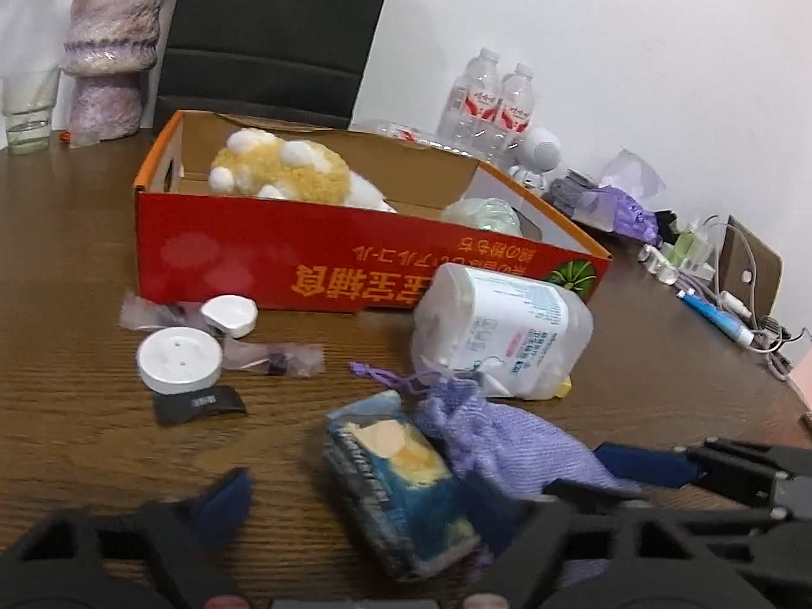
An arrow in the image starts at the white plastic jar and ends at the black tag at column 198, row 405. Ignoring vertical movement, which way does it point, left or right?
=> Left
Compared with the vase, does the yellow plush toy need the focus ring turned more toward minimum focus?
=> Yes
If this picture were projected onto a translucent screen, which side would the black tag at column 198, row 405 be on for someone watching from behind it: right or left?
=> Right
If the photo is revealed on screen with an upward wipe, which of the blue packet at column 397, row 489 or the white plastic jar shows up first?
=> The blue packet
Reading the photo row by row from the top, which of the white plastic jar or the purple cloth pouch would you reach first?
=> The white plastic jar
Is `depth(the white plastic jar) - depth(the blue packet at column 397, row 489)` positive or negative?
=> Positive
